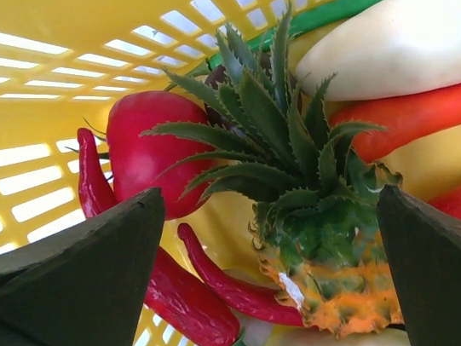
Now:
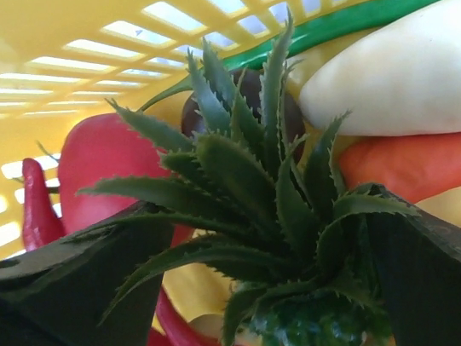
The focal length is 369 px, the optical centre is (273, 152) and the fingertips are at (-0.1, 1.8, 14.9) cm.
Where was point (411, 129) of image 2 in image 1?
[382, 91]
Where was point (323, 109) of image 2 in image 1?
[313, 79]
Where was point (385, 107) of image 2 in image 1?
[361, 75]
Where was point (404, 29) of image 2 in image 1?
[372, 14]
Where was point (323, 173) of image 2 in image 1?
[318, 117]
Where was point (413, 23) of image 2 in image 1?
[378, 9]
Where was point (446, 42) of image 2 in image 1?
[404, 22]
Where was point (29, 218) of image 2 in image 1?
[84, 176]
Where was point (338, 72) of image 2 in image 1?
[324, 49]
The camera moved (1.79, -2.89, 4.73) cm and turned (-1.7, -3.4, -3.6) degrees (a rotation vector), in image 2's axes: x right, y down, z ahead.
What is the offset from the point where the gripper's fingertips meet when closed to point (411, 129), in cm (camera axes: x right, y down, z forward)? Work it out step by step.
In image 1: (382, 91)
Lens distortion: small
With the camera's turn undone = (382, 91) rotated by (1.7, 3.4, 3.6) degrees = (411, 86)
Parallax in y = 86 - 129 = -43 px
Pixels from centre = 86 - 152 = -66 px
Depth = (focal length * move down - pixels from centre * move ahead) / parallax = (369 * (-2.89) - (-66) * 4.73) / (-43) = (-1066.41 - (-312.18)) / (-43) = -754.23 / (-43) = 17.5 cm
Right of the camera = (x - centre x) * depth / focal length = (411 - 273) * 17.5 / 369 = 6.5 cm
Down from the camera = (y - centre y) * depth / focal length = (129 - 152) * 17.5 / 369 = -1.1 cm
Offset = (right, down, depth) - fingertips = (6.5, -1.1, 17.5) - (-0.1, 1.8, 14.9) = (6.6, -2.9, 2.6) cm
Would the fingertips close on that exact spot? no
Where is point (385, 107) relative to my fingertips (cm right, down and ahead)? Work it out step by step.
In image 1: (361, 75)
Lens distortion: small
With the camera's turn undone = (361, 75) rotated by (1.7, 3.4, 3.6) degrees = (390, 69)
Parallax in y = 69 - 107 = -38 px
Pixels from centre = 69 - 152 = -83 px
Depth = (focal length * move down - pixels from centre * move ahead) / parallax = (369 * (-2.89) - (-83) * 4.73) / (-38) = (-1066.41 - (-392.59)) / (-38) = -673.82 / (-38) = 17.7 cm
Right of the camera = (x - centre x) * depth / focal length = (385 - 273) * 17.7 / 369 = 5.4 cm
Down from the camera = (y - centre y) * depth / focal length = (107 - 152) * 17.7 / 369 = -2.2 cm
Offset = (right, down, depth) - fingertips = (5.4, -2.2, 17.7) - (-0.1, 1.8, 14.9) = (5.5, -4.0, 2.8) cm
Would the fingertips close on that exact spot? no
